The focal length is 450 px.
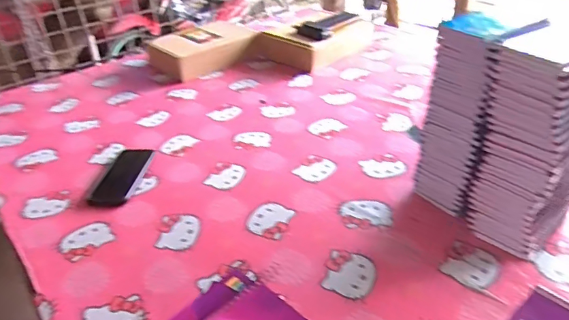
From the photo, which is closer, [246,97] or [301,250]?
[301,250]

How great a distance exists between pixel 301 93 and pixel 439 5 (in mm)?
1276

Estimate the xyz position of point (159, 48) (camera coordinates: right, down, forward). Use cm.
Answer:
(-33.5, -30.0, 121.3)

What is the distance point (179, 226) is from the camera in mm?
731

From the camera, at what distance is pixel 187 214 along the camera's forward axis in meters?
0.75

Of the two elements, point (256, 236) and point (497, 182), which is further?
point (256, 236)

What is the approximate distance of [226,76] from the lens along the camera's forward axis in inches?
48.39

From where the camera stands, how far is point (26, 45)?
1.23 metres

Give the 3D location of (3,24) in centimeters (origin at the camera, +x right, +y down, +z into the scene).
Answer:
(-74.5, -36.1, 120.1)

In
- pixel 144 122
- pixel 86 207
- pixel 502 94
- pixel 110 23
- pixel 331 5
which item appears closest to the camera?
pixel 502 94

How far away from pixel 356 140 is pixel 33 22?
92.8 centimetres

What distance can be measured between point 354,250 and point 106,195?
0.45 m

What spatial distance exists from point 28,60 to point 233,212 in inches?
34.38

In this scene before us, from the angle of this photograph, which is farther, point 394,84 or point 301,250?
point 394,84

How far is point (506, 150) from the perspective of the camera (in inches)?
23.18

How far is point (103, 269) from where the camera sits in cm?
65.3

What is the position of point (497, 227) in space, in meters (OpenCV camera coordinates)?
(0.303, 0.095, 0.644)

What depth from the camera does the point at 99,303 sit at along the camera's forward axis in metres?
0.60

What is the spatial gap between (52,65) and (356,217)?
1047 mm

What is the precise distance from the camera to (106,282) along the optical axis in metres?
0.63

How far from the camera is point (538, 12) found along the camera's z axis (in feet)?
4.84

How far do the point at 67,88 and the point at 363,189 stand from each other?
0.92 m

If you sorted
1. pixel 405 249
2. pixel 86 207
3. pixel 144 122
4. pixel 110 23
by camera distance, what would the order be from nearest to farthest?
pixel 405 249 < pixel 86 207 < pixel 144 122 < pixel 110 23
